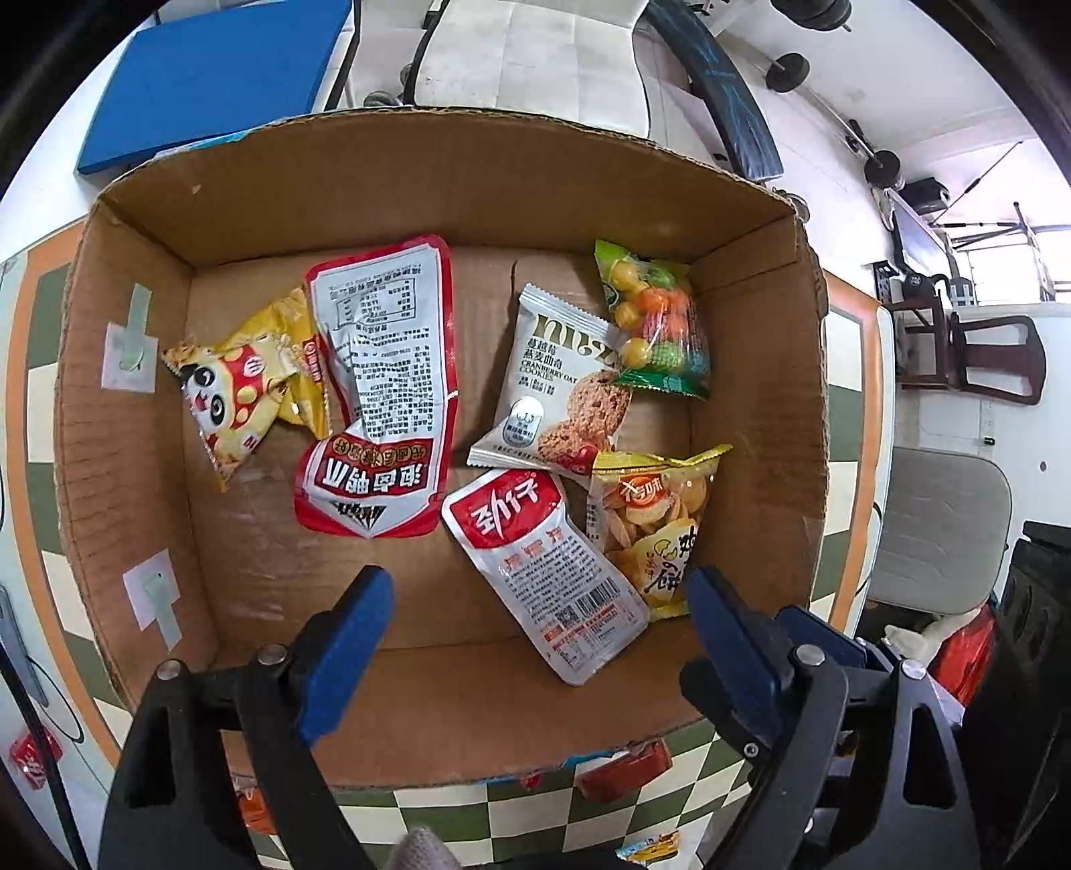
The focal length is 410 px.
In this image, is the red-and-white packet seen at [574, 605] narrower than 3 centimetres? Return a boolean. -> False
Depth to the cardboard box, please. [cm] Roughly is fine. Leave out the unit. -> 13
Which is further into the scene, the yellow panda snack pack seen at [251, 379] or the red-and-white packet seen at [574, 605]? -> red-and-white packet
